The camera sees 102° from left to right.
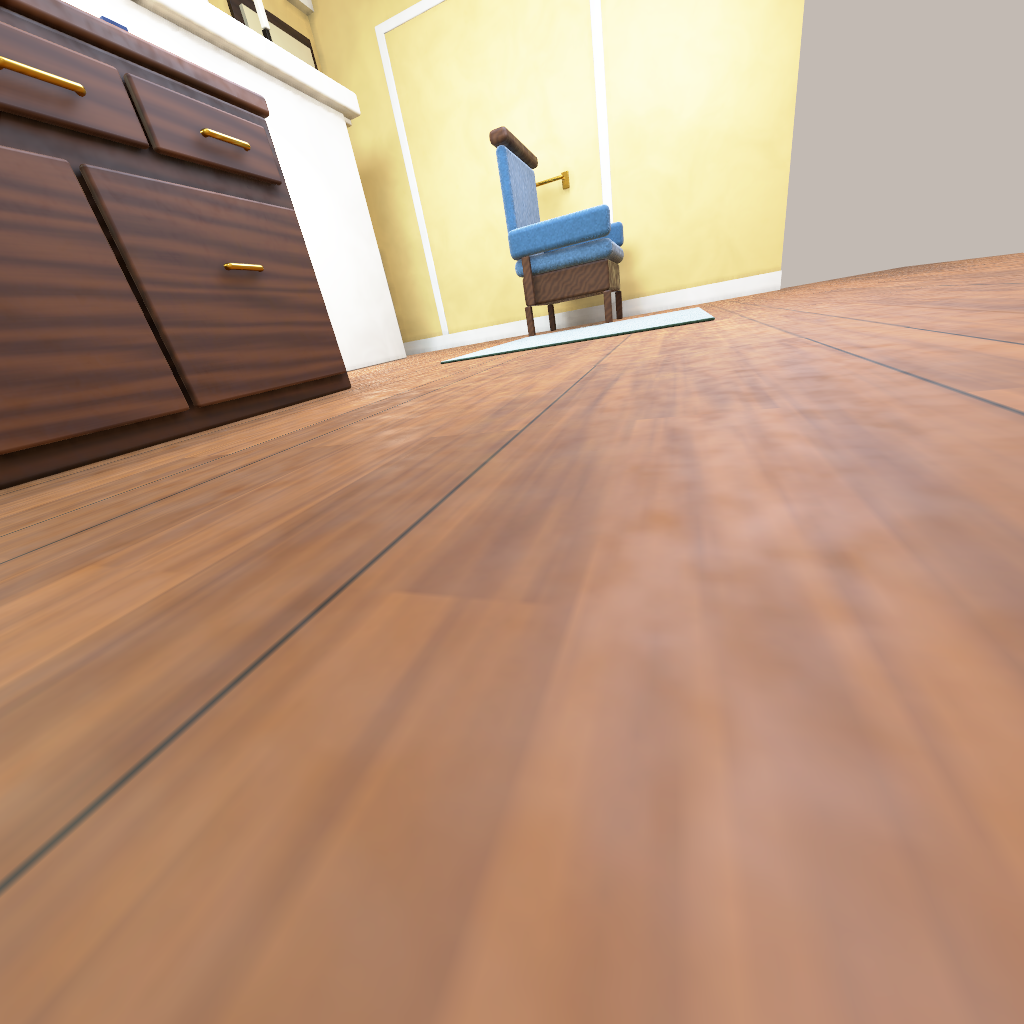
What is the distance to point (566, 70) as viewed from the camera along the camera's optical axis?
10.648 ft

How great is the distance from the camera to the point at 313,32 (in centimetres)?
370.2

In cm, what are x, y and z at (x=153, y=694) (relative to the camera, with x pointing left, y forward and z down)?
(15.1, 17.2, 7.7)

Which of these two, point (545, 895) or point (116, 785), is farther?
point (116, 785)

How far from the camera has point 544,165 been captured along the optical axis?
11.692 ft

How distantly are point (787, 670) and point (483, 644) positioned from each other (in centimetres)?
10.5

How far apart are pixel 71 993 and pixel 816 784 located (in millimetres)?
175

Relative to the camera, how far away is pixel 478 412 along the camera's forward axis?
640mm

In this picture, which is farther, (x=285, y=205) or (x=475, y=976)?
(x=285, y=205)

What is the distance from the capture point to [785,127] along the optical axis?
2984mm

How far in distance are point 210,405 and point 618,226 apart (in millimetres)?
3430

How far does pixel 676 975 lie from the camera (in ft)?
0.250

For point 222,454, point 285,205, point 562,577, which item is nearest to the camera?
point 562,577

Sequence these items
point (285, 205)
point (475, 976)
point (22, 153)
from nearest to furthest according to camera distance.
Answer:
point (475, 976) → point (22, 153) → point (285, 205)

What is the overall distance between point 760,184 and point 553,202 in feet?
5.392

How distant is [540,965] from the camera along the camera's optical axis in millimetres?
80

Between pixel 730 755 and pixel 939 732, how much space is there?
53mm

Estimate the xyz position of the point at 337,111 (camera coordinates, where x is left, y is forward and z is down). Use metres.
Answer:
(1.342, 3.149, -3.081)

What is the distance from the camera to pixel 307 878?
10.1 cm

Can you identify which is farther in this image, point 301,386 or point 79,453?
point 301,386

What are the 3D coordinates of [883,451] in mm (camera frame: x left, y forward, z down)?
(-240, 264, -39)

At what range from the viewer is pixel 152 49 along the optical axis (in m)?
0.955

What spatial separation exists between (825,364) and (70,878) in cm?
72.7
